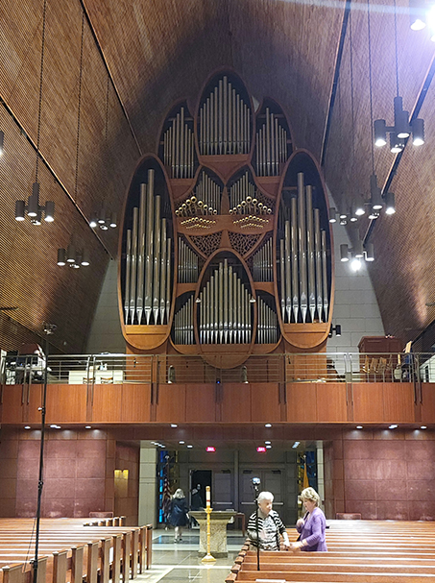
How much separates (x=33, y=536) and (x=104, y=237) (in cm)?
1104

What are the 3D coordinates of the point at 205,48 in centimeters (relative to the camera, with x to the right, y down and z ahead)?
(-31, -597, 1749)

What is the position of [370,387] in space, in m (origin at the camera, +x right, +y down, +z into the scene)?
(2.85, 1.79, 13.22)

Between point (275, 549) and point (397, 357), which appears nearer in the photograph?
point (275, 549)

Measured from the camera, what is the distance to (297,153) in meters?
15.6

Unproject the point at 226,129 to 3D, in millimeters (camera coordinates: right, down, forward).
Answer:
(197, -3699, 16210)

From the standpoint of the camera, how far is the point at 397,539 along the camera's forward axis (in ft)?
26.7

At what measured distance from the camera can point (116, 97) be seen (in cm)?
1535

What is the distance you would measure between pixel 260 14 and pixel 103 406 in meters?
9.18

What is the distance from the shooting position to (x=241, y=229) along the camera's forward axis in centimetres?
1513

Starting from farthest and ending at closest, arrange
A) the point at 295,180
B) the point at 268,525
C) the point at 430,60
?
the point at 295,180 > the point at 430,60 > the point at 268,525

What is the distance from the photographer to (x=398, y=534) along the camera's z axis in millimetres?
8984

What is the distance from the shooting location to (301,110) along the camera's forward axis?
18237 millimetres

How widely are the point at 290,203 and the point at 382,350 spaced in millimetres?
3917

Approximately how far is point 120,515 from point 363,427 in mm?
5412

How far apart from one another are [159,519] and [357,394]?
26.5 feet

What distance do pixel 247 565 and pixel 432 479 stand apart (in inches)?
366

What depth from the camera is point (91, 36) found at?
1288cm

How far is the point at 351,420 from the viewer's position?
1309 cm

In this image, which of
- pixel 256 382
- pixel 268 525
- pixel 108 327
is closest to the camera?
pixel 268 525

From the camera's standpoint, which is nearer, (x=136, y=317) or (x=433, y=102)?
(x=433, y=102)

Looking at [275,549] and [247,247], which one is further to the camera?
[247,247]

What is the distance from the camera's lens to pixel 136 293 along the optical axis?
15.0 m
